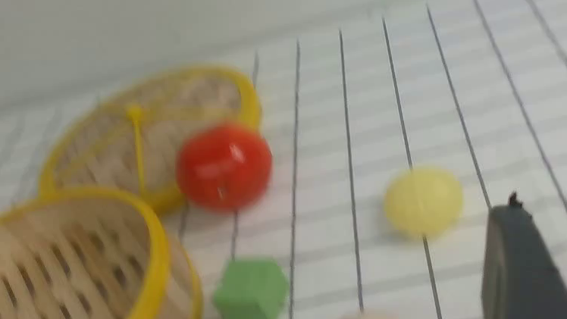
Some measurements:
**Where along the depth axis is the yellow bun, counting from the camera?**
about 0.456m

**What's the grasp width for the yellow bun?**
about 0.054m

